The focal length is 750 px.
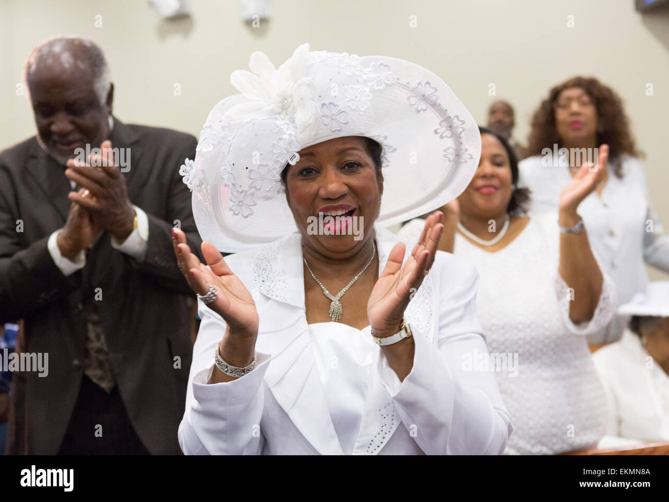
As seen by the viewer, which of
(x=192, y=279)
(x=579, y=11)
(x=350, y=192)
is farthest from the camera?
(x=579, y=11)

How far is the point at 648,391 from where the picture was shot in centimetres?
299

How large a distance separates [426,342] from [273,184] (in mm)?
571

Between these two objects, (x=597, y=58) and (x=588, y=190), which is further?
(x=597, y=58)

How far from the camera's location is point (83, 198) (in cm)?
227

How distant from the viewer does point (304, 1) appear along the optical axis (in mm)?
4246

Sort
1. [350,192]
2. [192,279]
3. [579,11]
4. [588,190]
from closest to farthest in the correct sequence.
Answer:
1. [192,279]
2. [350,192]
3. [588,190]
4. [579,11]

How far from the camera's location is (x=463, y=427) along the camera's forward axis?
157 centimetres

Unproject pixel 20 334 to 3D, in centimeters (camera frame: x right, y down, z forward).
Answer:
(-109, 29, 261)

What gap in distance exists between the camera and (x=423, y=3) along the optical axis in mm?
3968

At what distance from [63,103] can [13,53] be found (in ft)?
7.33

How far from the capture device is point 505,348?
2470 mm

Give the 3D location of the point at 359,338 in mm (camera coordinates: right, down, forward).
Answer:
(57, 198, 1682)

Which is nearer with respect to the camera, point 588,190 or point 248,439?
point 248,439

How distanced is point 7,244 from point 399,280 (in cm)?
156

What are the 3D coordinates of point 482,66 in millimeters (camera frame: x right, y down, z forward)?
(852, -1059, 4308)

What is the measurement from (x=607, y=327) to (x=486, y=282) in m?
1.16

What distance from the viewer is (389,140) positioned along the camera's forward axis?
6.19ft

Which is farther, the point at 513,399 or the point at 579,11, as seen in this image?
the point at 579,11

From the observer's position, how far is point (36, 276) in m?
2.40

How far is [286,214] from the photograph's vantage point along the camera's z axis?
6.70 ft

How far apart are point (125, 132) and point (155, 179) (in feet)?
0.71

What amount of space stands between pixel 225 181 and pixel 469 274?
2.04ft
